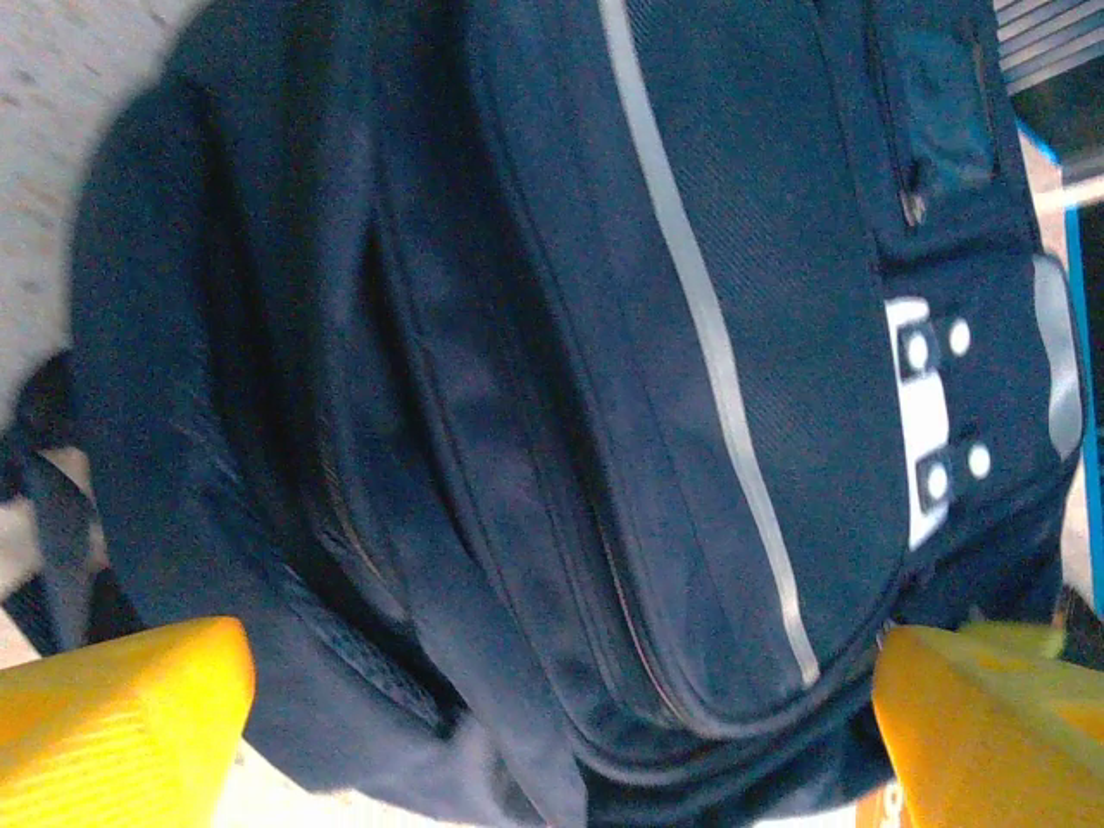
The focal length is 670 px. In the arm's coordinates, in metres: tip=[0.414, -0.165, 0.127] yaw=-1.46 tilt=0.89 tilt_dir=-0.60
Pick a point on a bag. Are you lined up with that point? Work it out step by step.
Bag: at (604, 345)
Going straight down, the gripper lands at: (403, 618)
Gap right in the image ~ 0.052 m
Gap up in the image ~ 0.064 m
Image right, in the arm's axes = (cos(yaw), sin(yaw)) = (cos(-1.46), sin(-1.46)) = (0.111, -0.994)
Image up, in the arm's axes = (-sin(yaw), cos(yaw)) = (0.994, 0.111)
Move = gap right * image right + gap up * image up = 0.052 * (0.111, -0.994) + 0.064 * (0.994, 0.111) = (0.069, -0.045) m
New position = tip + move = (0.414, -0.165) + (0.069, -0.045) = (0.483, -0.210) m
Length of the move = sqrt(0.069**2 + (-0.045)**2) = 0.082 m
Lined up (within 0.02 m)? 0.082 >= 0.02, so no
